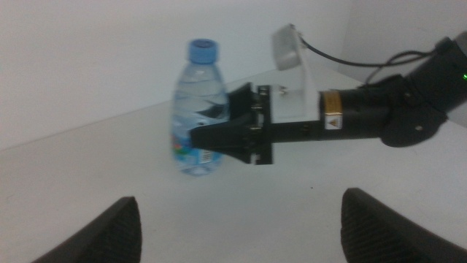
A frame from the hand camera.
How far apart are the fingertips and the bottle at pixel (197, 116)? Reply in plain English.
The distance separating the bottle at pixel (197, 116) from the fingertips is 23.8 cm.

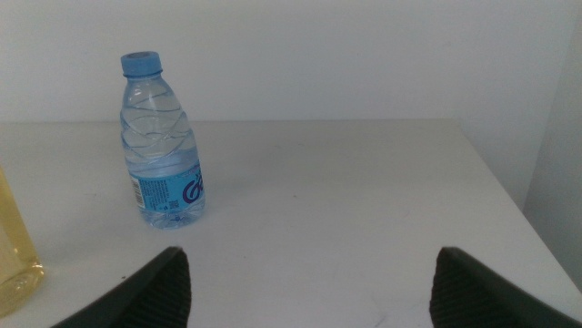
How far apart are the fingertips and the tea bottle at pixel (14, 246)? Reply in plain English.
The distance separating the tea bottle at pixel (14, 246) from the fingertips is 29.7 cm.

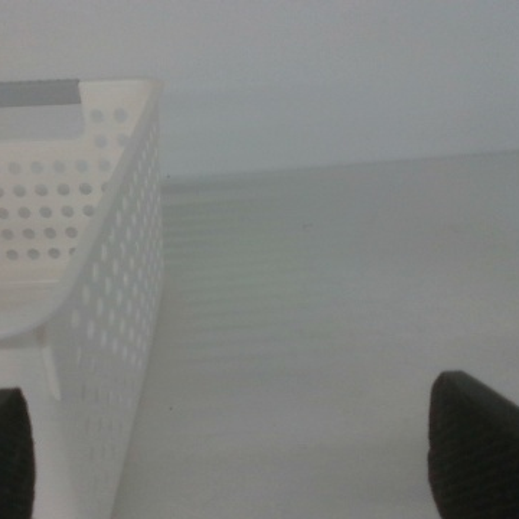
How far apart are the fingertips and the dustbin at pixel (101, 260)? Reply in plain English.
The distance separating the dustbin at pixel (101, 260) from the fingertips is 14.9 cm.

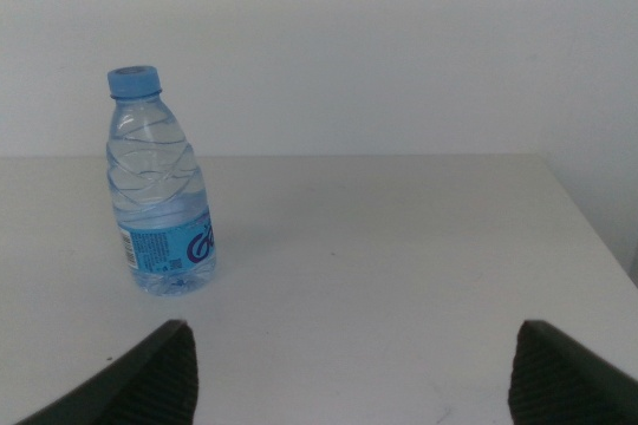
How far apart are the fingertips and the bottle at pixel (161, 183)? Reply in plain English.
The distance separating the bottle at pixel (161, 183) from the fingertips is 27.8 cm.

